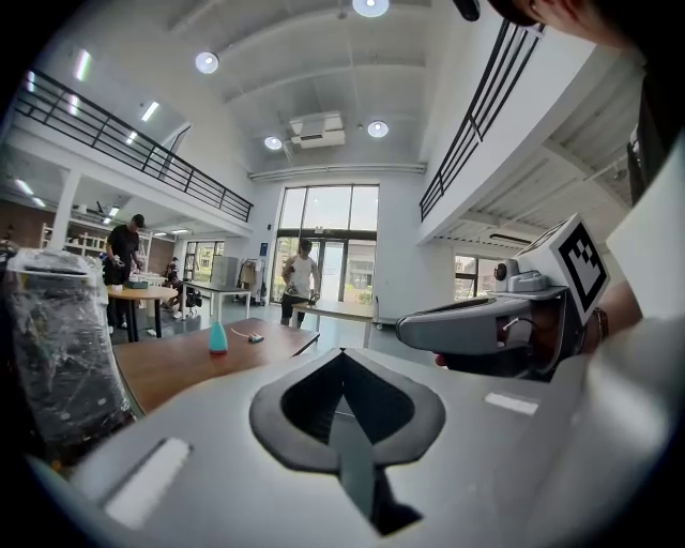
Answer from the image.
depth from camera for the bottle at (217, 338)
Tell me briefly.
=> About 0.55 metres.
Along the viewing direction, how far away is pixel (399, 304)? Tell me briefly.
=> Roughly 4.17 metres from the viewpoint.
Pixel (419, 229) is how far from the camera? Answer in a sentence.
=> I'd say 4.12 metres.
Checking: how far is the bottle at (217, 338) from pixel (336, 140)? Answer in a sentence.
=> The distance is about 5.04 metres.
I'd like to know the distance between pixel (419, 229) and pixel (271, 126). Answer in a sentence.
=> That's roughly 5.37 metres.
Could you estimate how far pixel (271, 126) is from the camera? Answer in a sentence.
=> It's 3.74 metres away.
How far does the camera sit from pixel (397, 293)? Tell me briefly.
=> Looks like 4.21 metres.
